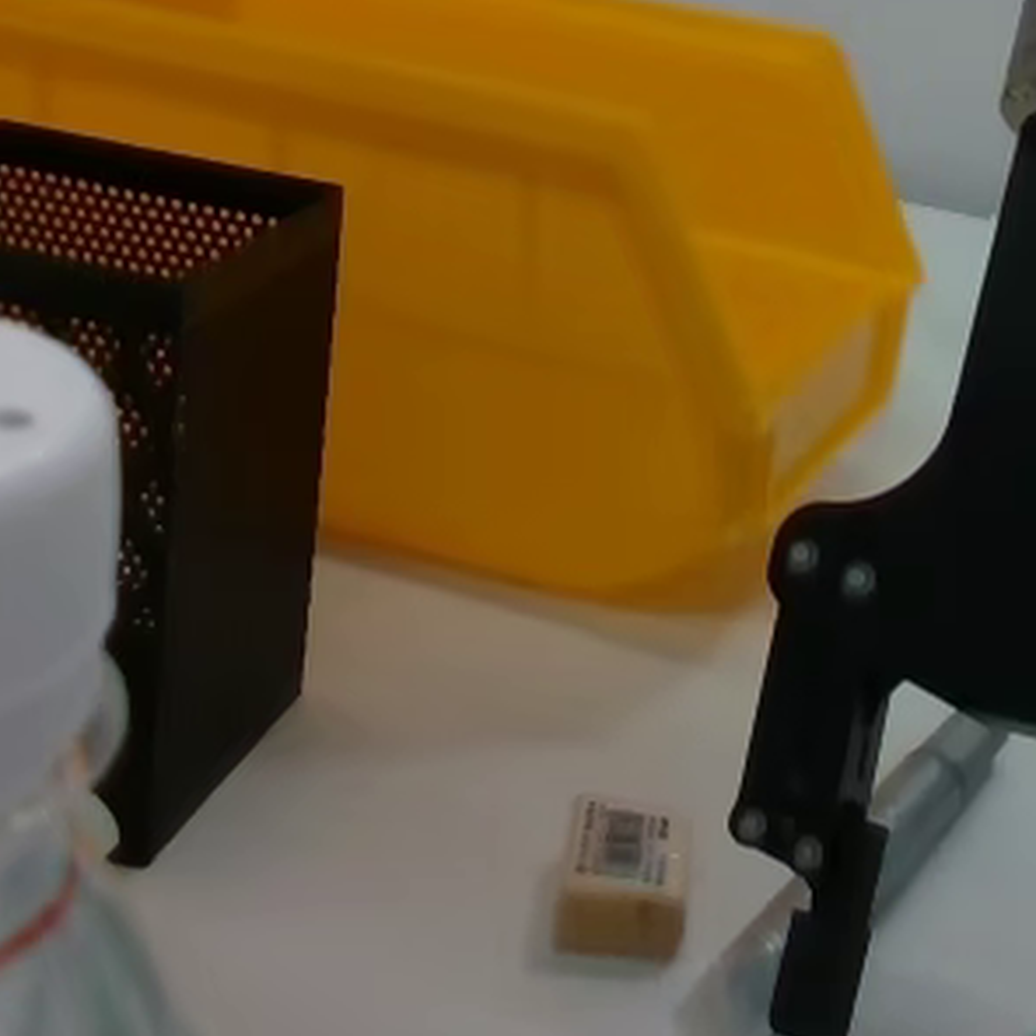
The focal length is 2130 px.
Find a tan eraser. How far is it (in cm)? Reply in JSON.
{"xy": [624, 880], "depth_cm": 37.3}
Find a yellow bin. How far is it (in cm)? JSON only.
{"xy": [631, 260], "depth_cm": 46.2}
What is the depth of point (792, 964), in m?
0.326
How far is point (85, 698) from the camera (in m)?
0.111
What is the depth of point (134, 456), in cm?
35.3
